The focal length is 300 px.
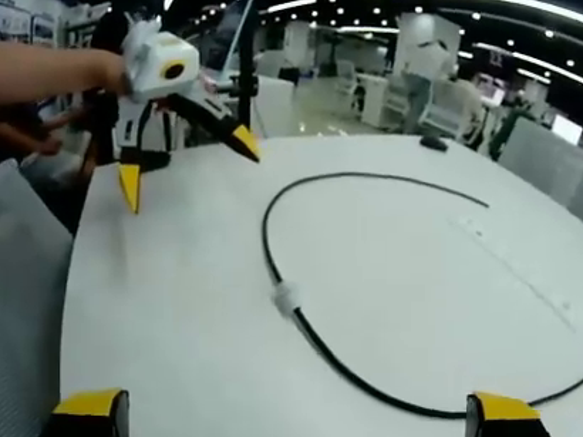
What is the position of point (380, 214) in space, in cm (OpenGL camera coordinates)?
(14.0, 0.8, -46.3)

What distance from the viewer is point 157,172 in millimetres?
547

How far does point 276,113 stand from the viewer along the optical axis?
7.017ft

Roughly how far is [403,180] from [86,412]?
0.634 metres

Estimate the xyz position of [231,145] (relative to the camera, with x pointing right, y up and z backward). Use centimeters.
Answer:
(-7.3, 9.0, -35.7)

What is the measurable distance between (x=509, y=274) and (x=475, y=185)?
362 millimetres

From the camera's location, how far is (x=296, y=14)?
4.817 meters

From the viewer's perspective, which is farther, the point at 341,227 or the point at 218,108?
the point at 341,227

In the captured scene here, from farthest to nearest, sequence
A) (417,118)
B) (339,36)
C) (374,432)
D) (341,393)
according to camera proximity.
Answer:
(339,36) → (417,118) → (341,393) → (374,432)

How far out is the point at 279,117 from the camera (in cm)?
217.4

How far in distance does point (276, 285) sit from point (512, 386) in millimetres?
273

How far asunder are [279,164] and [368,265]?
32.8cm

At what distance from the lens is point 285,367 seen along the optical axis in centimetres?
22.5

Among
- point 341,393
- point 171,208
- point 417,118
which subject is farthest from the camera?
point 417,118

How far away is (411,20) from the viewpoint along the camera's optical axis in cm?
409.8

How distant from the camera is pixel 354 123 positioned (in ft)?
13.005

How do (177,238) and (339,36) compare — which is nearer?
(177,238)

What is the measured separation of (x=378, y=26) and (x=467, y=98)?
10.313ft

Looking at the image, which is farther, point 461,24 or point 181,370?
point 461,24

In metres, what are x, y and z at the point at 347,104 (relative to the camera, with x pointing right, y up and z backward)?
(0.843, 1.726, -4.273)

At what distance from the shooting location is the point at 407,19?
13.611ft

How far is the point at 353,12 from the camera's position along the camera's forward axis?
15.154ft

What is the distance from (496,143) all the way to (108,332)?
296.5cm
